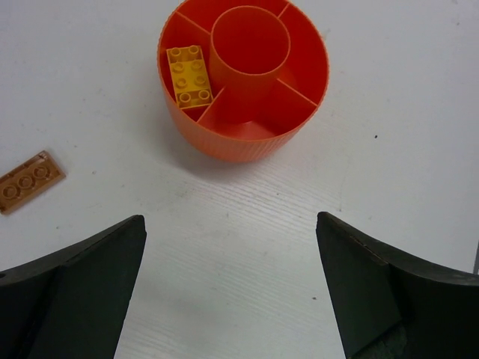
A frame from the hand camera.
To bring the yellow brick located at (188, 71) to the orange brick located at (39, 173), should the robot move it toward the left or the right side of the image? Left.
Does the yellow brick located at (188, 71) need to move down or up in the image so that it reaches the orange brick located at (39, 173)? Down.
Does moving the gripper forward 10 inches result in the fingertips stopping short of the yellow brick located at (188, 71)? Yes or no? No.
